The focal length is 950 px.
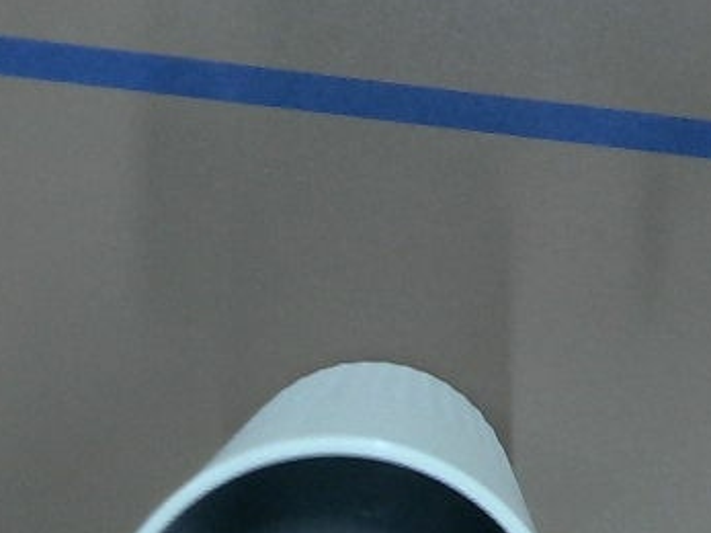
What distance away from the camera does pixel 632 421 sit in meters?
0.247

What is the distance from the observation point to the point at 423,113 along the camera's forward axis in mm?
246

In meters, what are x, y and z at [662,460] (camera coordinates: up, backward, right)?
(-0.052, -0.247, 0.082)

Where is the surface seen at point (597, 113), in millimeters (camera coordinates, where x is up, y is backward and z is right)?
(40, -242, 63)

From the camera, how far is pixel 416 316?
250mm

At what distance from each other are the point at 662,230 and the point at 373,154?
0.257 feet

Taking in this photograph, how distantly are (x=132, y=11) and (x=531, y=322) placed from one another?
13.2 centimetres

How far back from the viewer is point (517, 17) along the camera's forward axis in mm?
242

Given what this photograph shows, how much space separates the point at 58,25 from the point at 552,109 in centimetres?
13.0

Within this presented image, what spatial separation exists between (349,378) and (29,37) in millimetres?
122

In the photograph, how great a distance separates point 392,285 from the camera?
0.819ft

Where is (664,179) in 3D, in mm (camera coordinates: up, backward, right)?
(23, -242, 81)

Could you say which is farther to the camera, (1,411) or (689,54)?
(1,411)

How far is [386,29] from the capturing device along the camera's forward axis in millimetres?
245

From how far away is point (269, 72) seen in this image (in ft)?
0.815

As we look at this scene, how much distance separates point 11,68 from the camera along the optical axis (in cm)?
25.4

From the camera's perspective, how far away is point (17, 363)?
25.9cm

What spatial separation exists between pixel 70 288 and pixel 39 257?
1.1cm

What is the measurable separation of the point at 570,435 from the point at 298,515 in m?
0.075
